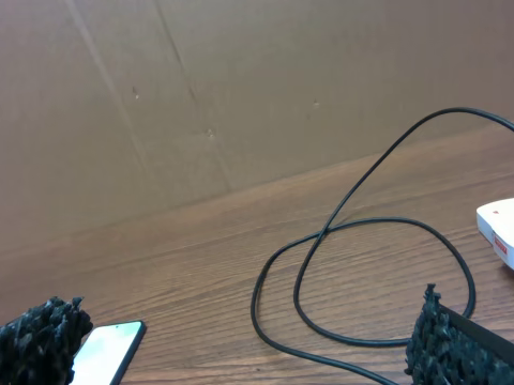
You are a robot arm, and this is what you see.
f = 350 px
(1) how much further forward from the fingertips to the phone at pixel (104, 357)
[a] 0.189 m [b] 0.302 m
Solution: [a]
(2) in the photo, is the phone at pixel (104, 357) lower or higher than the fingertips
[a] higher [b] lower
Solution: [b]
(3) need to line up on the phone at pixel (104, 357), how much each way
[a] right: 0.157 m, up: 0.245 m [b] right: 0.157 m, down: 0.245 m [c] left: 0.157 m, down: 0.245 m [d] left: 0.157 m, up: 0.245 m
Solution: [c]
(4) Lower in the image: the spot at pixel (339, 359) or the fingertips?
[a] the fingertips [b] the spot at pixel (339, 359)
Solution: [b]
